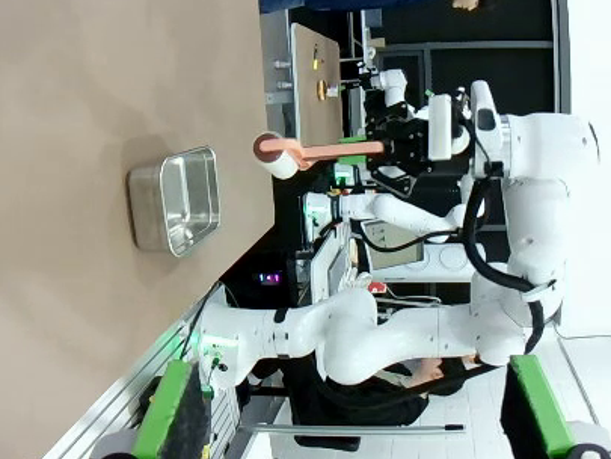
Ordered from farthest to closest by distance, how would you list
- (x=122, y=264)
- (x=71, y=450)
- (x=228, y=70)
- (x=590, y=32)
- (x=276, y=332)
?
(x=590, y=32) > (x=276, y=332) > (x=228, y=70) > (x=71, y=450) > (x=122, y=264)

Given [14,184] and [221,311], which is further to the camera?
[221,311]

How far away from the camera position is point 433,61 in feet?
13.566

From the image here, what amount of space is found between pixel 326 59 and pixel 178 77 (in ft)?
6.303

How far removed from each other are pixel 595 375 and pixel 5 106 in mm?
4090

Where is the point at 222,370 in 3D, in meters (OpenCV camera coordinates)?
(-0.192, 0.322, 1.219)

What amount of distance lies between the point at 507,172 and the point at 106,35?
53.2 cm

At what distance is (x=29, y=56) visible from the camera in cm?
46.8

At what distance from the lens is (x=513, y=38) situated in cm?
390.9

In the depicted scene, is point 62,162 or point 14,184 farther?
point 62,162

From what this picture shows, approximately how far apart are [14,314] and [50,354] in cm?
6.8

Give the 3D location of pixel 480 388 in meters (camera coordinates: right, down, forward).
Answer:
(1.158, 1.073, 3.436)

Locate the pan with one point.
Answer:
(174,198)

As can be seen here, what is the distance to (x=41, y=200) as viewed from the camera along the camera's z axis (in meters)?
0.497

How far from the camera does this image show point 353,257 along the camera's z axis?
325.6cm

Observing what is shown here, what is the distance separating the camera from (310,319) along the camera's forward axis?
1.175 metres

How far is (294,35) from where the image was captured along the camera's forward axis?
2054mm

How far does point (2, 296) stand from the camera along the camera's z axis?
0.436 m
